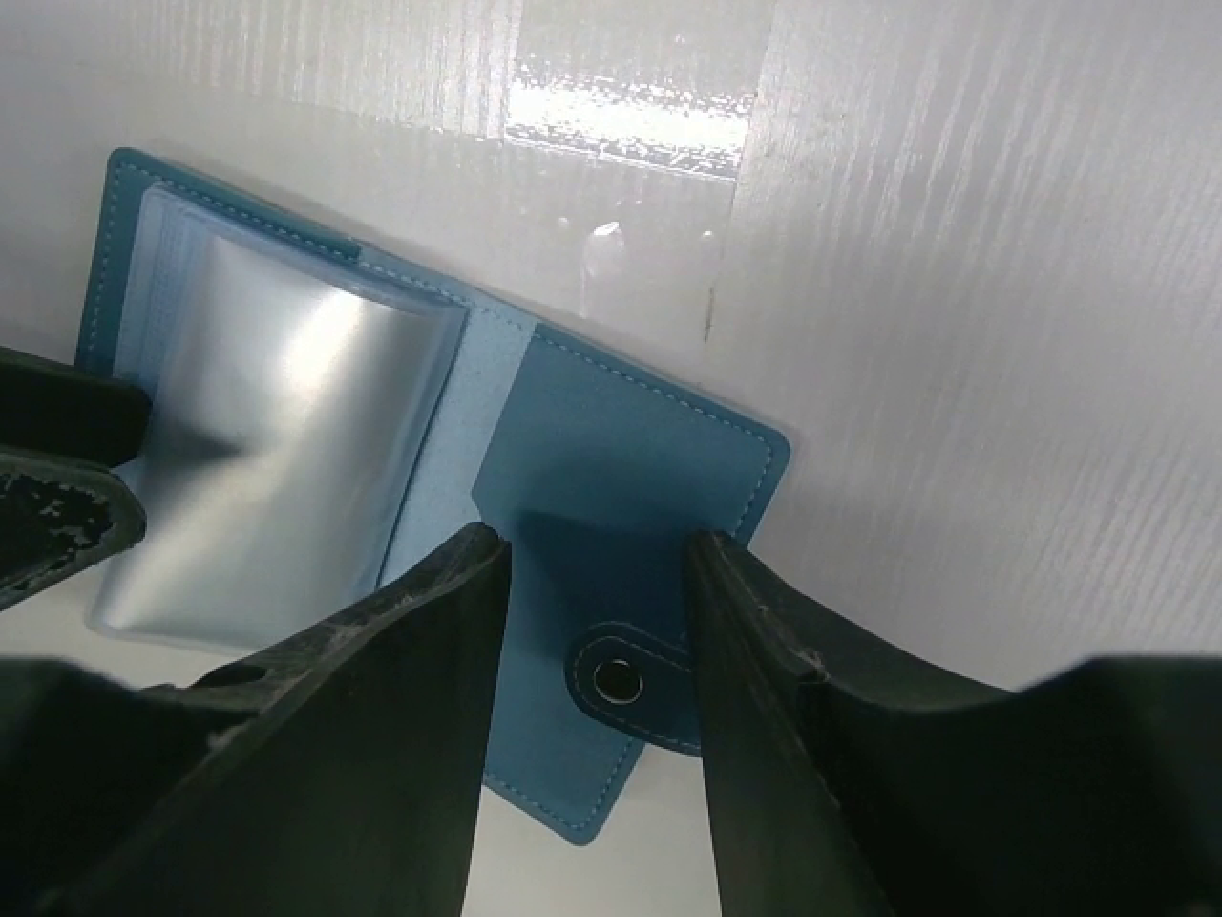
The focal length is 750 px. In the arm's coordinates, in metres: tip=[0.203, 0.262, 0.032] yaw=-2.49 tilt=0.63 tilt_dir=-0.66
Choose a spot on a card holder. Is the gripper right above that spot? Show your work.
Card holder: at (592, 459)
Spot straight below the gripper: (615, 526)
Offset right in the image ≈ -0.006 m
Offset up in the image ≈ 0.015 m
Image right, in the arm's axes = (cos(yaw), sin(yaw)) = (cos(-2.49), sin(-2.49)) = (-0.795, -0.606)
Image up, in the arm's axes = (-sin(yaw), cos(yaw)) = (0.606, -0.795)
Move = offset right × image right + offset up × image up = -0.006 × (-0.795, -0.606) + 0.015 × (0.606, -0.795) = (0.014, -0.008) m
New position = tip + move = (0.203, 0.262) + (0.014, -0.008) = (0.217, 0.254) m
Length of the move = √(0.014² + (-0.008)²) = 0.016 m
Lined up (within 0.02 m)? 0.016 < 0.02, so yes
